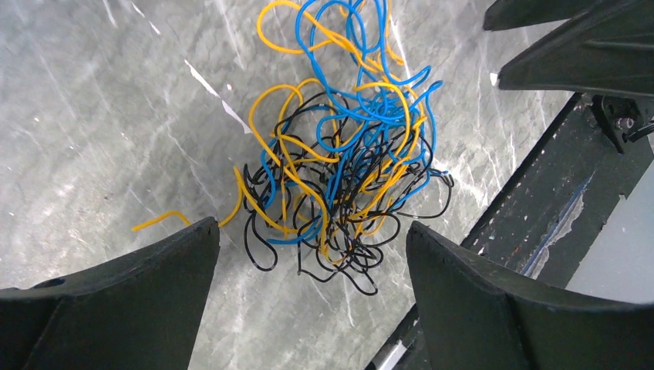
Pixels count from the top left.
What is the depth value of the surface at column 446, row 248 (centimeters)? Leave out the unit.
10.5
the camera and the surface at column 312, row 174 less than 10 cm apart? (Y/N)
N
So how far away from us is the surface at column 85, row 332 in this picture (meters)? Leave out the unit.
0.066
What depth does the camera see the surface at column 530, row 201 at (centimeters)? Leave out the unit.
28.5
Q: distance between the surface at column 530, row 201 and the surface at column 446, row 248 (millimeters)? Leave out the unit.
227
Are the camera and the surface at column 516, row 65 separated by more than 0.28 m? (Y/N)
N
